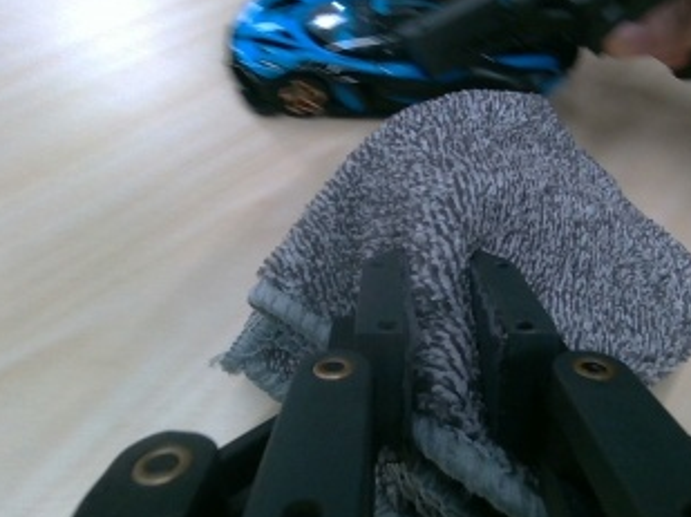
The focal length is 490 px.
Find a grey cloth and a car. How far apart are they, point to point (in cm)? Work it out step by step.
Grey cloth: pixel (470, 177), depth ≈ 9.9 cm
Car: pixel (320, 54), depth ≈ 19.7 cm
Gap across the image ≈ 8.0 cm
Depth gap = 19.7 - 9.9 = 9.8 cm
Straight-line distance = sqrt(gap across the image^2 + depth gap^2) = sqrt(8.0^2 + 9.8^2) = 12.7 cm
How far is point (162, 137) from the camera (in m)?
0.19
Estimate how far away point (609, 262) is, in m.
0.10
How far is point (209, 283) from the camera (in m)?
0.17
